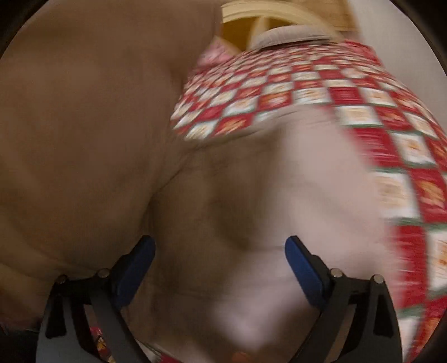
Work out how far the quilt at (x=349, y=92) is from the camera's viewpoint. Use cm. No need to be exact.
About 28 cm.
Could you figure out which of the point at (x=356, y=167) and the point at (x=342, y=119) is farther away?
The point at (x=342, y=119).
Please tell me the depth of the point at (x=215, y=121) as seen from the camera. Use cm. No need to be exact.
About 43 cm.
